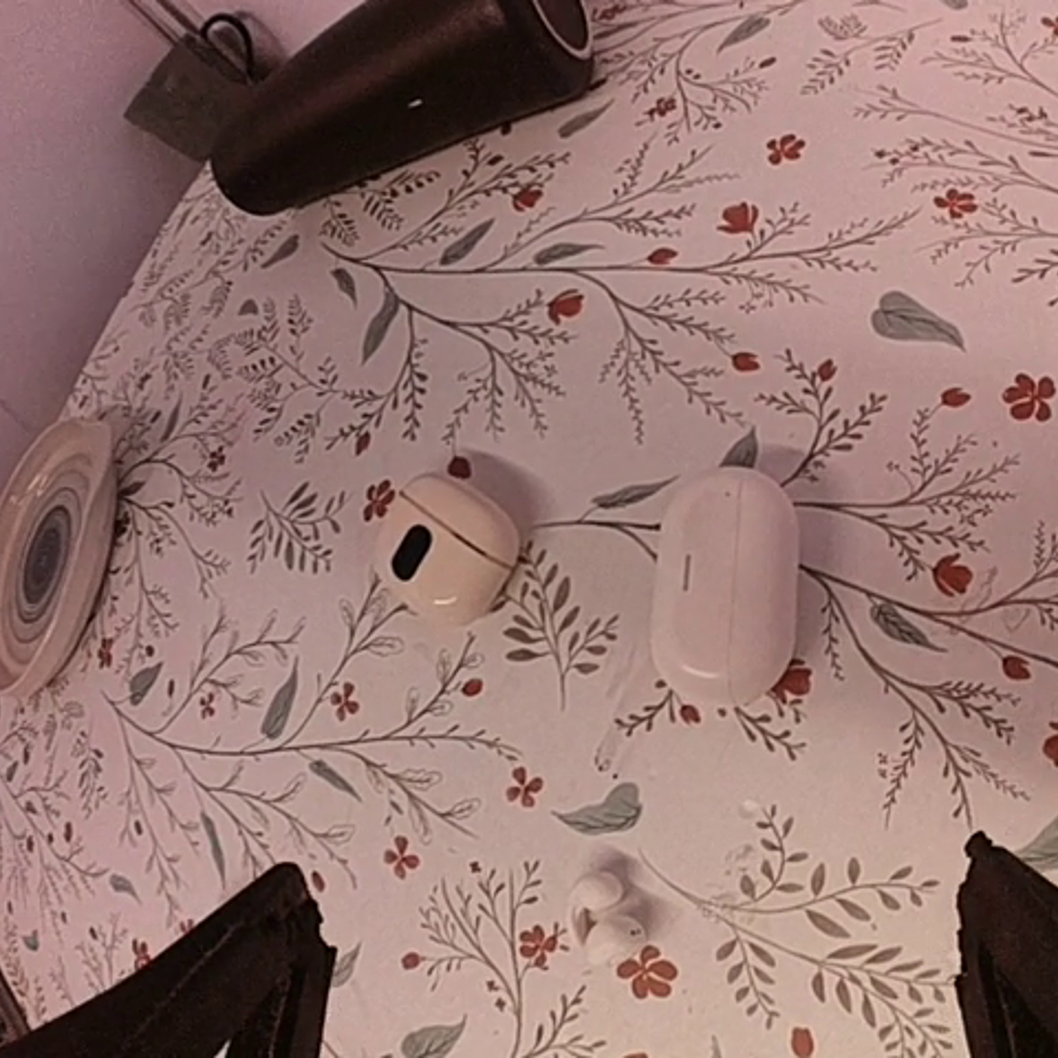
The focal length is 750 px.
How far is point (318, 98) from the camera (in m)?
0.31
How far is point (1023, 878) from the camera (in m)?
0.08
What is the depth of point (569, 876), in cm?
20.6
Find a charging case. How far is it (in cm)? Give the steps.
Location: (726, 567)
Edge pixels: (717, 706), (737, 469)
Span in the image = sqrt((737 - 717)^2 + (706 - 469)^2) = 238 px
Physical span ≈ 6.4 cm
Depth = focal length * physical span / span in the image = 750 * 6.4 / 238 = 20.2 cm
